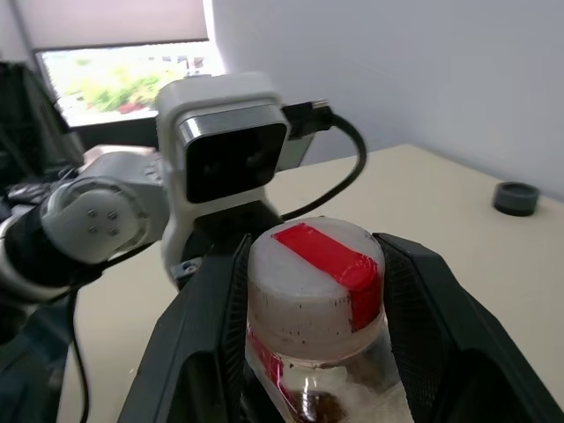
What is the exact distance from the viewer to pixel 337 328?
0.081 m

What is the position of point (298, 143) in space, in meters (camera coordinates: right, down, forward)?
(0.010, -0.033, 0.165)

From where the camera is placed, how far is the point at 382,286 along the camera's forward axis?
0.283ft

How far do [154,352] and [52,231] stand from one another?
202 millimetres

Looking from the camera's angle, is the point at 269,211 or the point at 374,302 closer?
the point at 374,302

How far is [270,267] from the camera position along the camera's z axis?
0.291 ft

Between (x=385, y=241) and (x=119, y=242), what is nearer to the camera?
(x=385, y=241)

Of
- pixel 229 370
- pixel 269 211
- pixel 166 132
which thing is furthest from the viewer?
pixel 269 211

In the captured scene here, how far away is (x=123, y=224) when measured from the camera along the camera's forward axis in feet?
0.721

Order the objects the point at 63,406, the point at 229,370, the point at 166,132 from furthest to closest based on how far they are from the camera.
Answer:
the point at 63,406 → the point at 166,132 → the point at 229,370

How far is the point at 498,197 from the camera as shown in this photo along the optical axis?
1.794ft

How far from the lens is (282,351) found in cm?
8.7

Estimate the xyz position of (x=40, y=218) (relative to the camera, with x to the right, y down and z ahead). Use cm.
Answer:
(-15.5, 0.4, 22.5)

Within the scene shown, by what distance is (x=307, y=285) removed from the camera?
3.21 inches

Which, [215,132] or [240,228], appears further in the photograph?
[240,228]

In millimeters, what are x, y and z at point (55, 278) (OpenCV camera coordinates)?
(-157, 47, 245)

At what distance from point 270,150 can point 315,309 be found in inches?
3.05

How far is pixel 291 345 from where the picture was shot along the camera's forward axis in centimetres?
8.5

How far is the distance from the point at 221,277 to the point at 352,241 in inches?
1.49

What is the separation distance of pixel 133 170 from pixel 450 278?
200 mm

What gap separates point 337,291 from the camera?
3.09 inches

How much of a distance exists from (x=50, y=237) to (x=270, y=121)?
18.0 cm

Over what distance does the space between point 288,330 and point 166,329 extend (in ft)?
0.102
